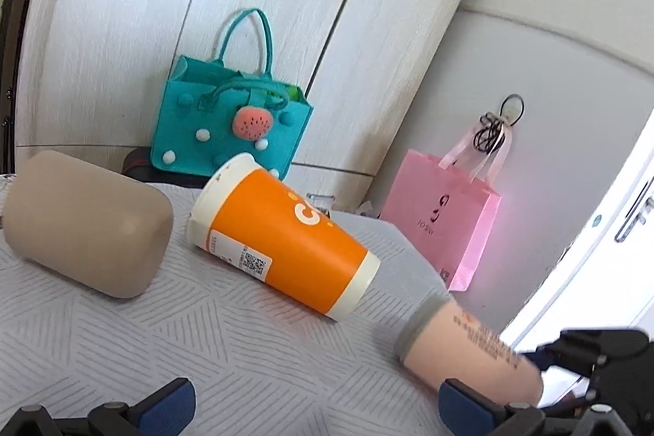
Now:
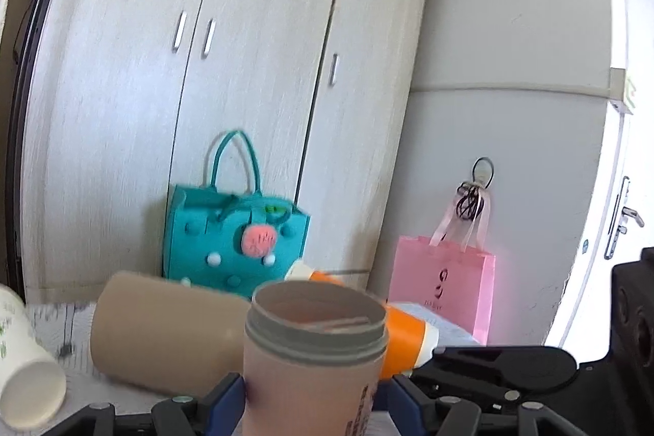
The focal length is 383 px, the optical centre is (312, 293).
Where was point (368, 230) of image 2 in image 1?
[381, 134]
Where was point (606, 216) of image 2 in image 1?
[628, 199]
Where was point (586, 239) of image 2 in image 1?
[600, 215]
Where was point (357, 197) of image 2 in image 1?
[376, 99]
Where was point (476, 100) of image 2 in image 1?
[525, 37]
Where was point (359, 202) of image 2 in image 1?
[377, 104]
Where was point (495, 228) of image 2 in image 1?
[510, 169]
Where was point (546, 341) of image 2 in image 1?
[530, 300]
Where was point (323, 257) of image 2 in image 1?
[327, 150]
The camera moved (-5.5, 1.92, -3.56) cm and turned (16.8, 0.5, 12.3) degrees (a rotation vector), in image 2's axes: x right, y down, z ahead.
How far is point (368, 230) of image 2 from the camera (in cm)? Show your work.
Match in image 1: (381, 134)
Lens distortion: too large to triangulate
Depth ~ 121.8 cm
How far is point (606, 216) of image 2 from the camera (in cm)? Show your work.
Match in image 1: (628, 199)
Lens distortion: too large to triangulate
Depth ~ 69.0 cm
